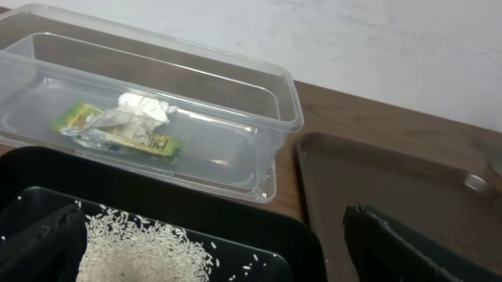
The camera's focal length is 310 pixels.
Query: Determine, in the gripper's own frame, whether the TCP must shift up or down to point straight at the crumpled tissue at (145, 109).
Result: down
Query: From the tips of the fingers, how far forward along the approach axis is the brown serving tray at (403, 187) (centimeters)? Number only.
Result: 25.2
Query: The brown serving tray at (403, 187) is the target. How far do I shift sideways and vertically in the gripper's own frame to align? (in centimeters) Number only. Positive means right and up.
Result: (+25.1, -20.0)
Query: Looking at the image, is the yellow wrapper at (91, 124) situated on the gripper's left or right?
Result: left
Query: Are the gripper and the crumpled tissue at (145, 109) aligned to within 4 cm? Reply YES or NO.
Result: NO
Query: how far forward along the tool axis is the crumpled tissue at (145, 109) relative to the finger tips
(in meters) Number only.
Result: 0.183
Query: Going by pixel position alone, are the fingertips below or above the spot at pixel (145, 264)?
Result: above
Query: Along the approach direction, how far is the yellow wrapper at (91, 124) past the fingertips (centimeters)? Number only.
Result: 19.6
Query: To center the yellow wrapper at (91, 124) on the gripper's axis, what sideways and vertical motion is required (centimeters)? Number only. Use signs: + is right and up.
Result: (-11.9, -7.4)
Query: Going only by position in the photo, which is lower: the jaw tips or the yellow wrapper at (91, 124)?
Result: the jaw tips
